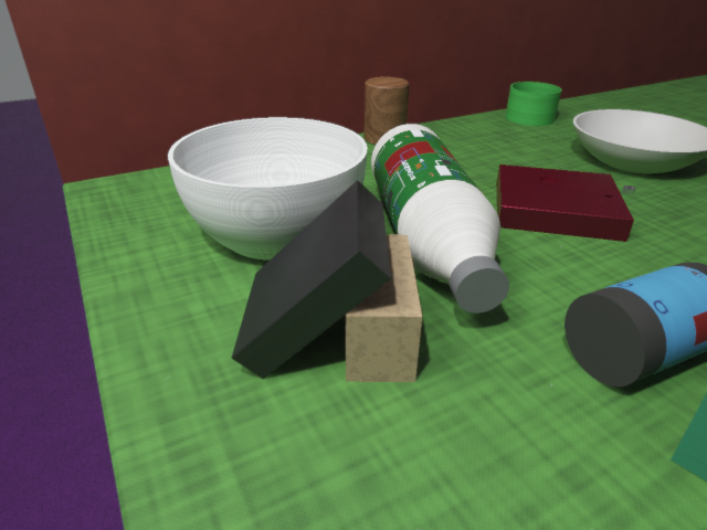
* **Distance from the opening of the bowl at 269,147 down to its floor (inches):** 2.5 inches
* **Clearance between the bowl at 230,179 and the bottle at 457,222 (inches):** 0.7 inches
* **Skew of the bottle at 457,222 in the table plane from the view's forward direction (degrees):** 8 degrees
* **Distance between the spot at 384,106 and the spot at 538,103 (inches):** 8.0 inches
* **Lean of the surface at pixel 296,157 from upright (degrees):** 17 degrees
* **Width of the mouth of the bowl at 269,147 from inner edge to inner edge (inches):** 5.1 inches
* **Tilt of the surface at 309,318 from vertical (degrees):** 0 degrees
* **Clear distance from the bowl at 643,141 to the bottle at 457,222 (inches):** 6.3 inches
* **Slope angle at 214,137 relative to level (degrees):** 87 degrees
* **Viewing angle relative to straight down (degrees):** 57 degrees
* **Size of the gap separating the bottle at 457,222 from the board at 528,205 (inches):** 1.2 inches
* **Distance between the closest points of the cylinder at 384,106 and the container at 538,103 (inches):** 6.0 inches
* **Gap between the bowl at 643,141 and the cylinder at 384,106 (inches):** 6.7 inches
